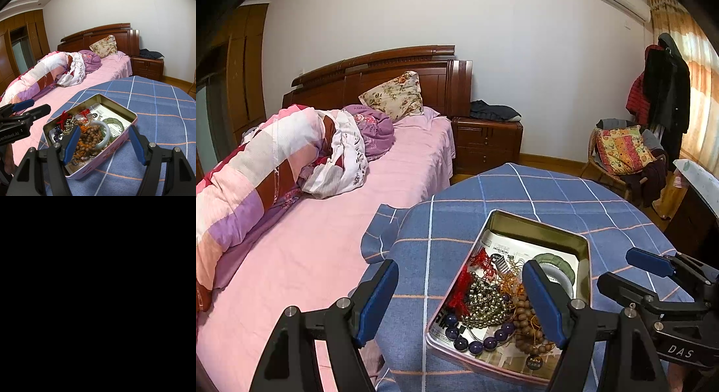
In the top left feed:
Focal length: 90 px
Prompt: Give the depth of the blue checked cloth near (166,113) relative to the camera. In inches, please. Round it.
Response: Around 9in

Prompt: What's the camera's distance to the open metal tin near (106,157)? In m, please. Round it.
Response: Around 0.16m

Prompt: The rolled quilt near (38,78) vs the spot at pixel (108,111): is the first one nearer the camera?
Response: No

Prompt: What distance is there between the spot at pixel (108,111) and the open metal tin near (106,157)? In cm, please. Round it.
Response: Around 14cm

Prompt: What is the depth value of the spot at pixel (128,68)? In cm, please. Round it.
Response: Around 122cm

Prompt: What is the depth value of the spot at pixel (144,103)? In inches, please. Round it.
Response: Around 11in

